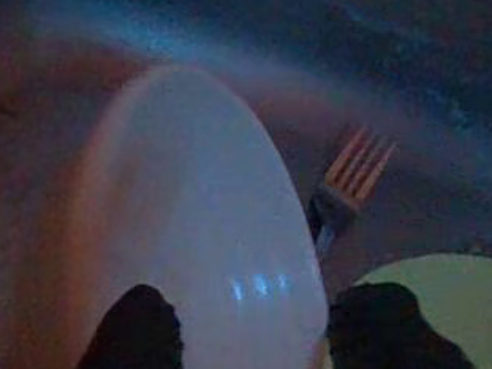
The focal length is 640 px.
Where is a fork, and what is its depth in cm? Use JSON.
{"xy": [353, 171], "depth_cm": 32.1}
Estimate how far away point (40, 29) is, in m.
0.271
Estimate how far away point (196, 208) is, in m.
0.222
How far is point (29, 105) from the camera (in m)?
0.268
